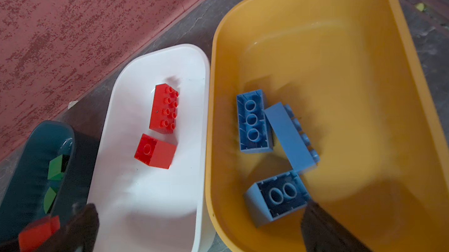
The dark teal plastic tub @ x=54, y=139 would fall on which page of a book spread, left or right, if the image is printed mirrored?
right
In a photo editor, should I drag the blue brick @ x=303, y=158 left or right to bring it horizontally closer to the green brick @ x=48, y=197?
left
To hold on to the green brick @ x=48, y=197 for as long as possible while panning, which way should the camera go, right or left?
left
